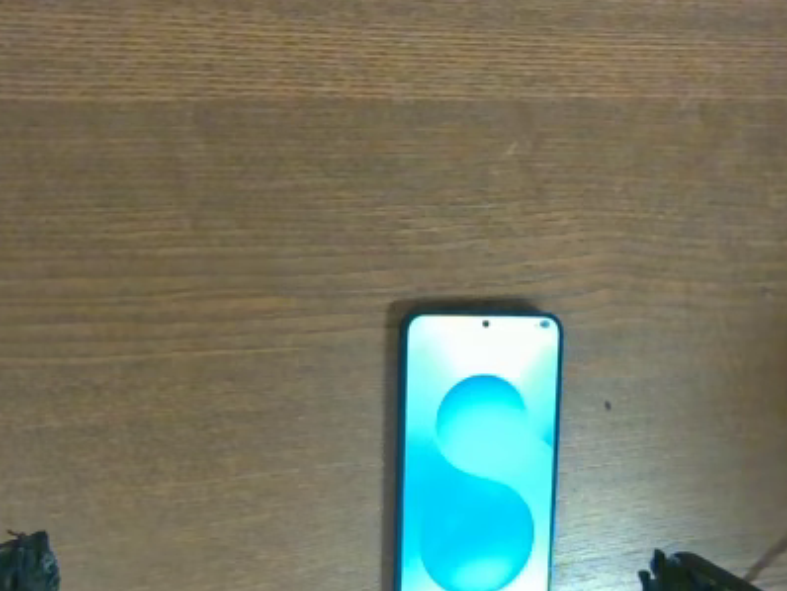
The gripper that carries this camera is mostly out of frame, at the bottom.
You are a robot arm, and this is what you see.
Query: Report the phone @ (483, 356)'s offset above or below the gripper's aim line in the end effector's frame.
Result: 5.5 cm down
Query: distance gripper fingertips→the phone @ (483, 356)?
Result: 20.3 cm
